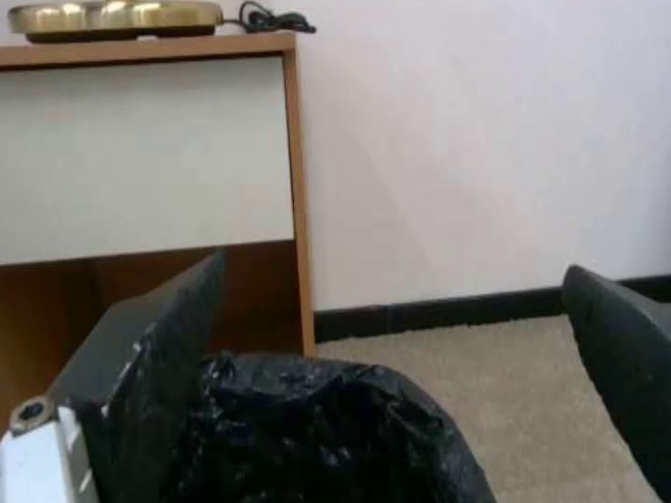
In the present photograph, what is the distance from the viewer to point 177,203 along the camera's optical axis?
0.484 m

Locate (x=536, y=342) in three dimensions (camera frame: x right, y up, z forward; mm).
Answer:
(388, -132, 847)

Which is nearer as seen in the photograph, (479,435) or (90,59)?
(90,59)

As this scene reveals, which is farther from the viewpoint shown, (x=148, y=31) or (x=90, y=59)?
(x=148, y=31)

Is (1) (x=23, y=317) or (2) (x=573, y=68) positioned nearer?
(1) (x=23, y=317)

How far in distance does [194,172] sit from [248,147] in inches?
2.32

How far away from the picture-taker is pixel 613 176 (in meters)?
0.858

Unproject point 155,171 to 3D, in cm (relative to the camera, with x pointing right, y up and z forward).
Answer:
(-18.2, 6.1, 47.3)

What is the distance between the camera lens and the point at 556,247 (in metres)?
0.887

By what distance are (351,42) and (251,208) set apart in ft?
1.262

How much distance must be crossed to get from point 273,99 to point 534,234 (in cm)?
62.2

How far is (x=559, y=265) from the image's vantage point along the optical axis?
0.899m

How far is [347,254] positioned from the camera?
0.865 meters

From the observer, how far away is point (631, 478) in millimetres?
582

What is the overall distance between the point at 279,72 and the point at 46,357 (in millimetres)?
455

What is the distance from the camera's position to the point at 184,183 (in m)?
0.480

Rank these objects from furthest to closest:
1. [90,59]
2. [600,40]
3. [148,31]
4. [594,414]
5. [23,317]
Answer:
1. [600,40]
2. [594,414]
3. [23,317]
4. [148,31]
5. [90,59]

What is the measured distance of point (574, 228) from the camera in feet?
2.887

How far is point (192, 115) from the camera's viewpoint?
46.2 centimetres

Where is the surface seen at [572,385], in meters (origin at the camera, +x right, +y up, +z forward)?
(0.405, -0.171, 0.743)

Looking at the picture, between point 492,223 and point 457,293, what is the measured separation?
0.405 feet

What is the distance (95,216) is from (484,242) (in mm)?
668

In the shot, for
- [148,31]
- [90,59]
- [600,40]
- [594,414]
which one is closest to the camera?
[90,59]
